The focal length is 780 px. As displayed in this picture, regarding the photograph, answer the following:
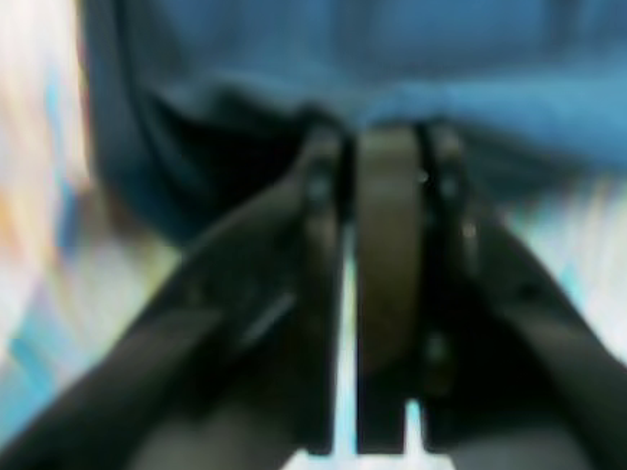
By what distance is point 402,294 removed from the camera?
0.101 m

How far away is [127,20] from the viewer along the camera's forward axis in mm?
285

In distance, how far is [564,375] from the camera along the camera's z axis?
0.072 m

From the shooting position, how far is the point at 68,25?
0.937 feet

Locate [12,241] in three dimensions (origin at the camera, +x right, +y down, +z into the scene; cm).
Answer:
(-9.8, 0.2, 26.8)

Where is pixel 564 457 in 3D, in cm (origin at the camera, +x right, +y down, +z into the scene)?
(2.2, 2.0, 6.9)

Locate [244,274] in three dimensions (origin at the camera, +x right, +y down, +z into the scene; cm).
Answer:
(-0.8, 0.4, 9.1)

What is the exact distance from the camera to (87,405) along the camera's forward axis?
7.3cm

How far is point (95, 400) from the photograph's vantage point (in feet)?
0.239

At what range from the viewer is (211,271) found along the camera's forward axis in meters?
0.092

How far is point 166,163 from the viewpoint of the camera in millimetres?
280

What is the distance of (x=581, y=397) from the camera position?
0.227ft
